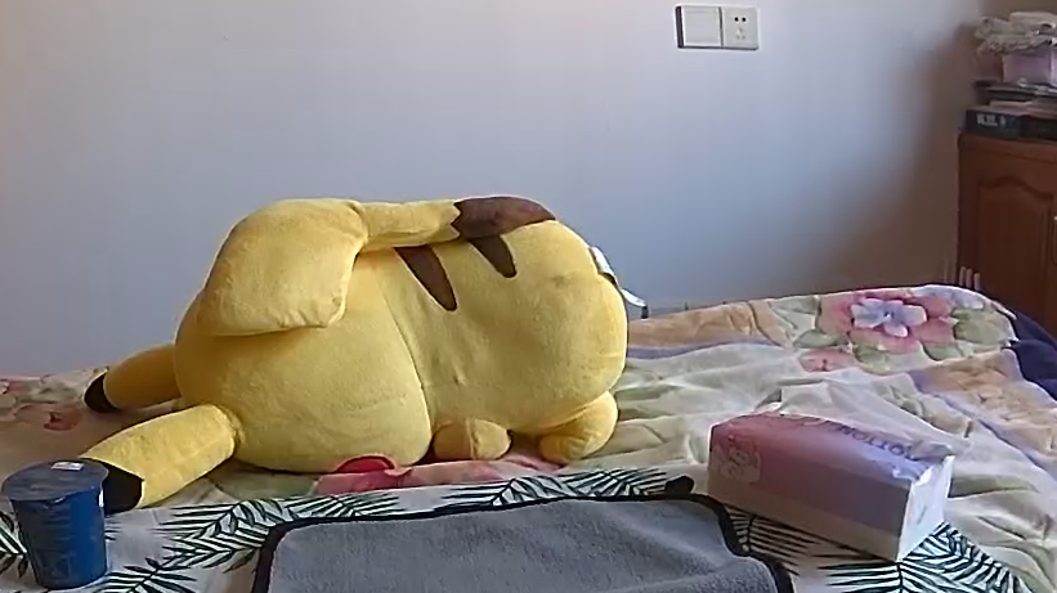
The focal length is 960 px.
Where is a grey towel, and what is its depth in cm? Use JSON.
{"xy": [516, 582], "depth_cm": 52.4}
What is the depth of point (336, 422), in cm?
74.0
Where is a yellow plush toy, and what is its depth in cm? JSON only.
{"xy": [402, 332], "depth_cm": 76.3}
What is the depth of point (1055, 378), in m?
0.87
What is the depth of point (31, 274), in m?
1.73
